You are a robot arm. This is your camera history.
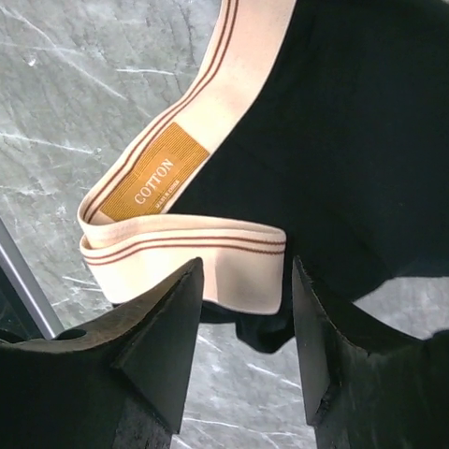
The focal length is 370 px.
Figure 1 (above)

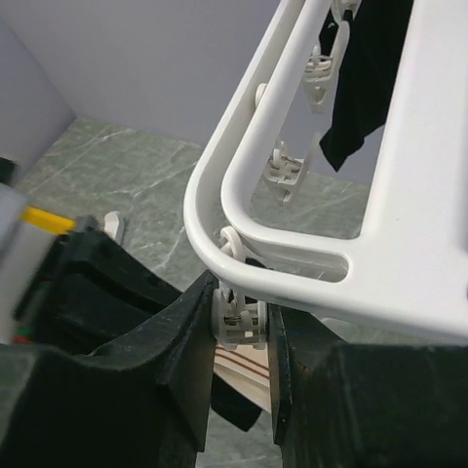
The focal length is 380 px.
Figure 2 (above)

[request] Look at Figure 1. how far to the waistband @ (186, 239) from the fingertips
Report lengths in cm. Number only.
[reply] 3
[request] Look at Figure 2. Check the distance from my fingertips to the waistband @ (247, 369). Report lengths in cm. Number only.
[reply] 7
